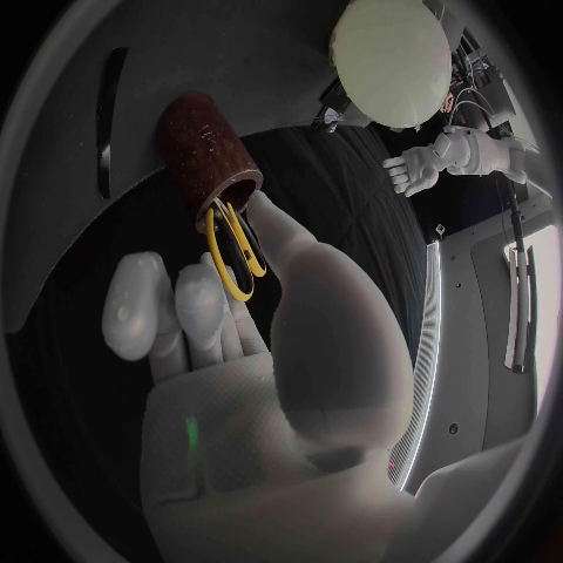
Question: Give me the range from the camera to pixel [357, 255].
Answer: ~85.4 cm

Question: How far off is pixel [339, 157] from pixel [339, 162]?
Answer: ~5.0 cm

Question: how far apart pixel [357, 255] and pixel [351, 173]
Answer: ~55.3 cm

